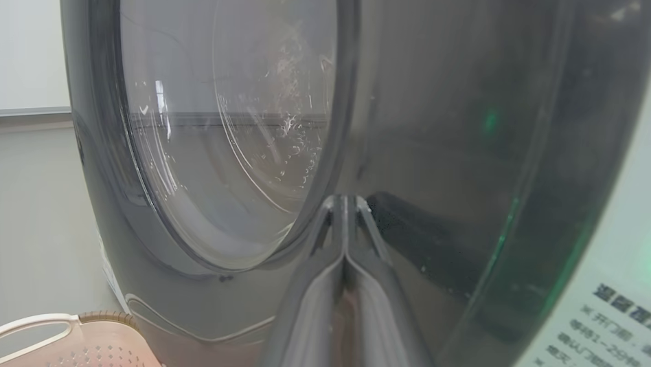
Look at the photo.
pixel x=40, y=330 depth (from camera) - 0.351 meters.
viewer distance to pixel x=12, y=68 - 0.934 meters.
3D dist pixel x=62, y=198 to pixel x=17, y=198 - 0.089 meters.
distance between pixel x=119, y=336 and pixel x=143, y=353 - 0.038 meters.
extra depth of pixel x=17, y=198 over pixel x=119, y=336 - 0.364 meters.
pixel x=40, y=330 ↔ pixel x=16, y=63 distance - 0.945 meters.
